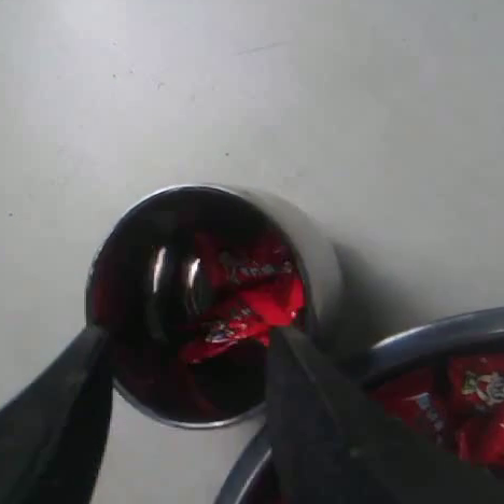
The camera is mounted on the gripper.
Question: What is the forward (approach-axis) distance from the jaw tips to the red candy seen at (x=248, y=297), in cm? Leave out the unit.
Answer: 6.4

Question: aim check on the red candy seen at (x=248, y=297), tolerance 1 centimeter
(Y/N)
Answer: N

